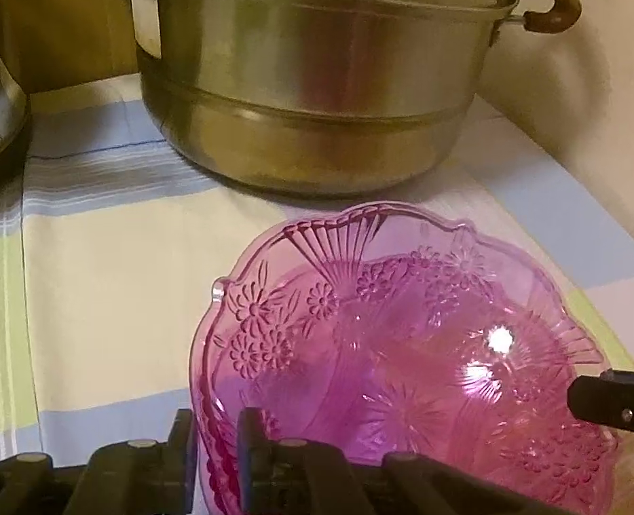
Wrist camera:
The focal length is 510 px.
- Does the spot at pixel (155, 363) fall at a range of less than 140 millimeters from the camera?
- No.
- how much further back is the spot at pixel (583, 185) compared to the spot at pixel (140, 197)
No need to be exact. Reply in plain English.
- Along the optical axis, the spot at pixel (583, 185) is offset behind the spot at pixel (140, 197) by 120 millimeters.
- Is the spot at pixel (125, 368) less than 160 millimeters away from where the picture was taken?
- No.
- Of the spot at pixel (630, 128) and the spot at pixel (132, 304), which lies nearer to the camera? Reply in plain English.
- Out of the spot at pixel (630, 128) and the spot at pixel (132, 304), closest to the camera is the spot at pixel (132, 304).
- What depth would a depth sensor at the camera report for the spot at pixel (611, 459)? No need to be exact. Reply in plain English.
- The camera sees the spot at pixel (611, 459) at a depth of 177 millimeters.
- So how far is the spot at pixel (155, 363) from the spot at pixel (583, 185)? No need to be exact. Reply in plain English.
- The Euclidean distance from the spot at pixel (155, 363) to the spot at pixel (583, 185) measures 423 millimeters.
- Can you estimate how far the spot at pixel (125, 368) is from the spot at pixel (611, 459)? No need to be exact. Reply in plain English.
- The spot at pixel (611, 459) and the spot at pixel (125, 368) are 233 millimeters apart.
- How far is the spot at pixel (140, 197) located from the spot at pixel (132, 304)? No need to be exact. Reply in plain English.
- The vector from the spot at pixel (140, 197) to the spot at pixel (132, 304) has a length of 95 millimeters.
